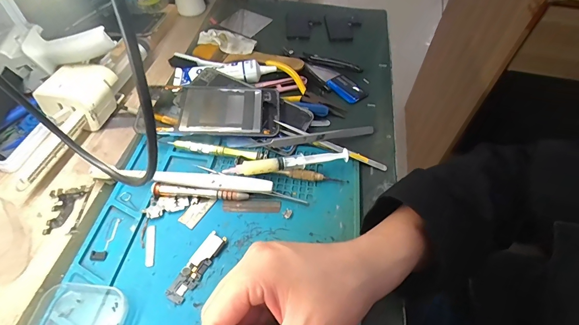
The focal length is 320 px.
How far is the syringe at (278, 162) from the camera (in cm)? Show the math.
Edges: (221, 172), (349, 155)
Real size ≈ 13.5 cm
Size in the image = sqrt((349 - 221)^2 + (172 - 155)^2) = 129 px
Depth = focal length * real size / size in the image = 320 * 13.5 / 129 = 33.5 cm
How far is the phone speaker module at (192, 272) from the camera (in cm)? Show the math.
Edges: (218, 236), (171, 301)
Real size ≈ 7.1 cm
Size in the image = sqrt((218 - 171)^2 + (301 - 236)^2) = 80 px
Depth = focal length * real size / size in the image = 320 * 7.1 / 80 = 28.4 cm
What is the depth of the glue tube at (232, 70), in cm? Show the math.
Edges: (174, 74), (277, 70)
Real size ≈ 13.9 cm
Size in the image = sqrt((277 - 174)^2 + (74 - 70)^2) = 103 px
Depth = focal length * real size / size in the image = 320 * 13.9 / 103 = 43.2 cm
